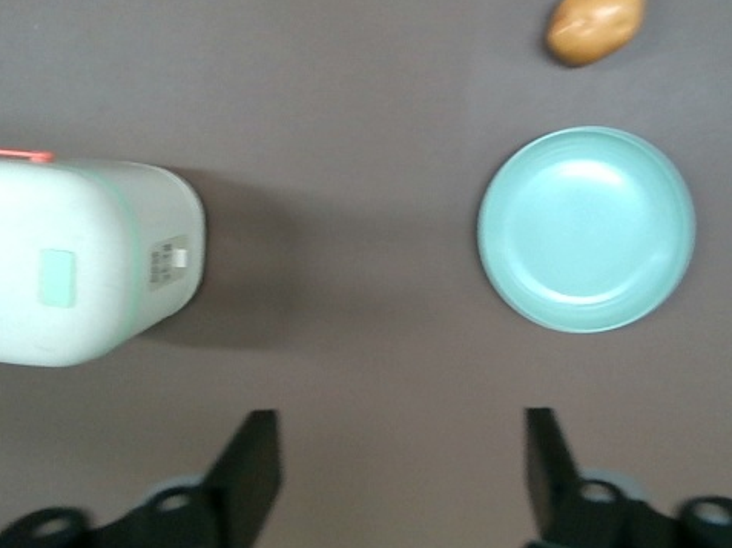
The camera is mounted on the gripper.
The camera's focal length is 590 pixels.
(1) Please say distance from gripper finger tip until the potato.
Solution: approx. 0.44 m
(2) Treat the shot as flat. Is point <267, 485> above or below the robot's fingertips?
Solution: below
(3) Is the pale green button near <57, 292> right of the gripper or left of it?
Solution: left
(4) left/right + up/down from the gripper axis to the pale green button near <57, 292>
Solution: 0.28 m left, 0.04 m down
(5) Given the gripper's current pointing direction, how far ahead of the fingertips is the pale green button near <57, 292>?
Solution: approx. 0.28 m
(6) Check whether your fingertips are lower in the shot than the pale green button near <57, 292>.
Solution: yes
